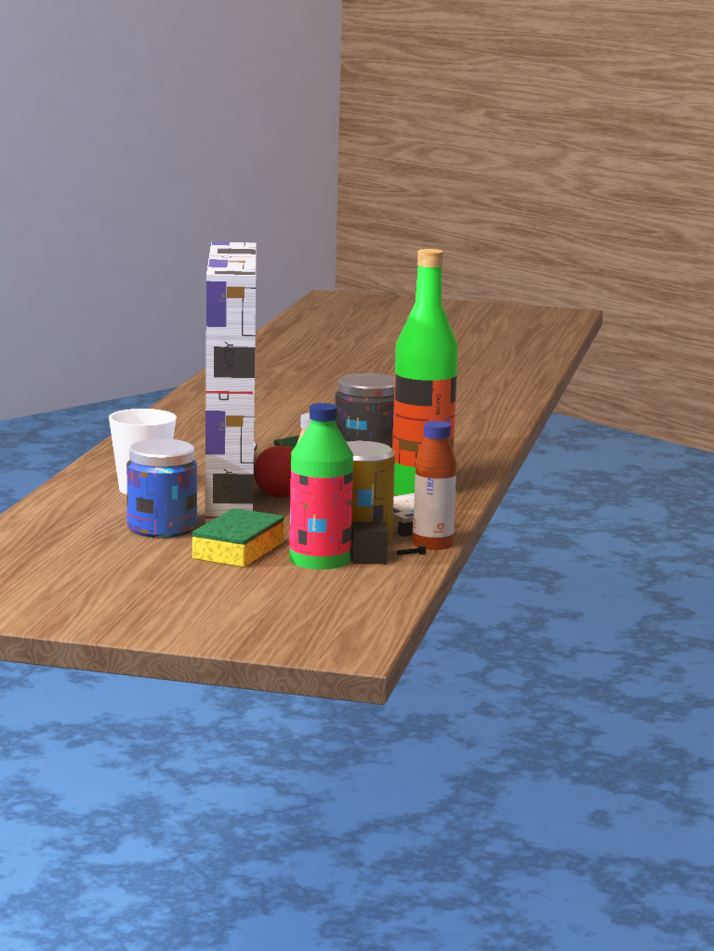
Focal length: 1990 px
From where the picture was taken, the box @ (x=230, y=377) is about 2.27 meters away.
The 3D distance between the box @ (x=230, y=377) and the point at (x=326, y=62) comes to 4.62 meters.
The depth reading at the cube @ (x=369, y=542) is 2.19 meters.
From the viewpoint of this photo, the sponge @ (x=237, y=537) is 2.17 meters away.
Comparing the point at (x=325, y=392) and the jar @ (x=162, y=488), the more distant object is the point at (x=325, y=392).
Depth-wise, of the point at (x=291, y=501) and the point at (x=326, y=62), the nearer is the point at (x=291, y=501).
